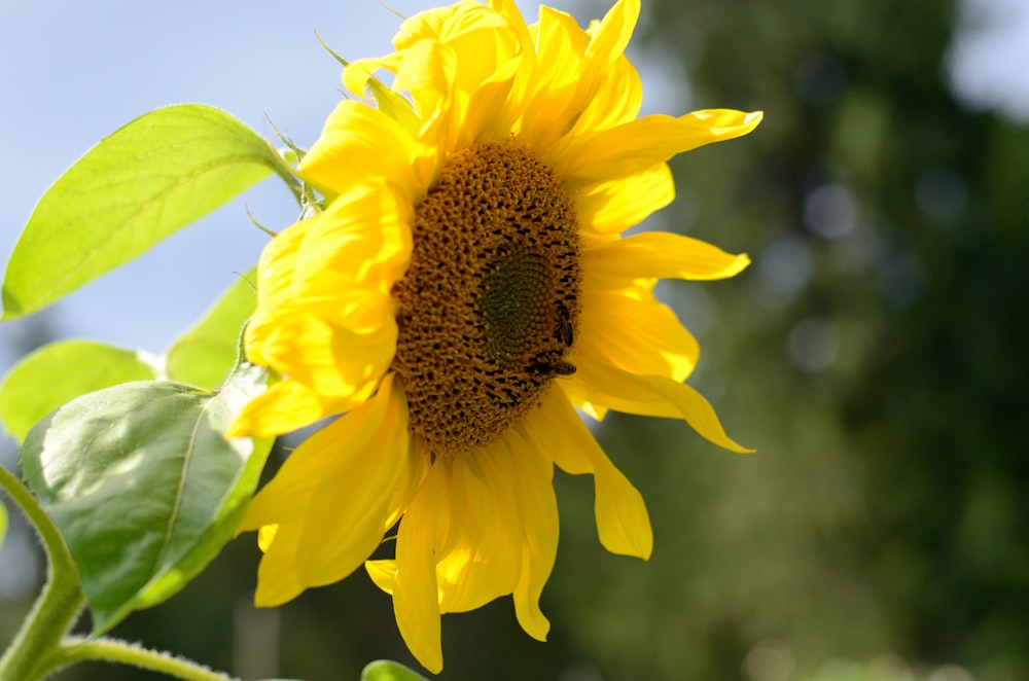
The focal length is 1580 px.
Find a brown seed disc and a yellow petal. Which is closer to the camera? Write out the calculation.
Brown seed disc: pixel (485, 294), depth ≈ 50.8 cm
Yellow petal: pixel (356, 485), depth ≈ 44.4 cm
Compare the depths: 44.4 < 50.8
Answer: yellow petal
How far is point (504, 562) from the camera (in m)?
0.51
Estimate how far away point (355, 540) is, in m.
0.43
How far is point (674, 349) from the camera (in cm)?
54.5
